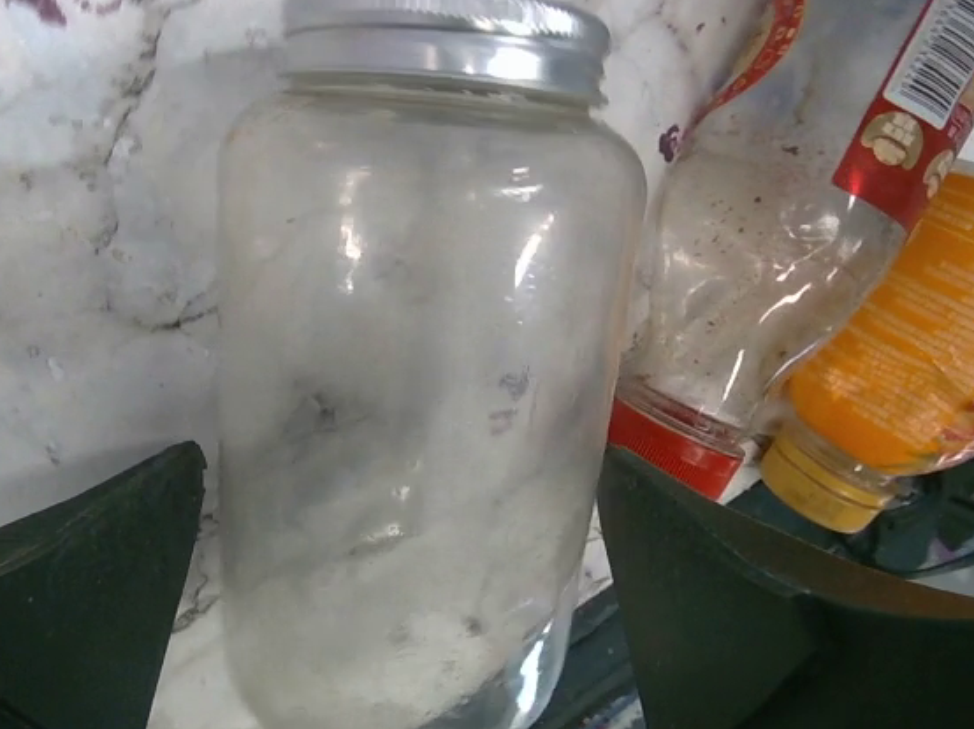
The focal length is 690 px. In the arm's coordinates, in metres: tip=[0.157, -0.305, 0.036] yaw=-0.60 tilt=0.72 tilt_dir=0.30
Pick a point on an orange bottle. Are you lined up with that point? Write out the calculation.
Orange bottle: at (890, 399)
Spot straight below the gripper: (353, 422)
Error right in the image ≈ 0.159 m
Error up in the image ≈ -0.009 m (as if seen from straight overhead; perspective puts the point's pixel above the landing spot)
Image right, in the arm's axes = (cos(yaw), sin(yaw)) = (cos(-0.60), sin(-0.60)) = (0.825, -0.565)
Image up, in the arm's axes = (-sin(yaw), cos(yaw)) = (0.565, 0.825)
Move = error right × image right + error up × image up = 0.159 × (0.825, -0.565) + (-0.009) × (0.565, 0.825) = (0.126, -0.097) m
New position = tip + move = (0.157, -0.305) + (0.126, -0.097) = (0.283, -0.402) m
Distance to move = √(0.126² + (-0.097)²) = 0.159 m
Lined up (within 0.02 m)? 0.159 ≥ 0.02, so no
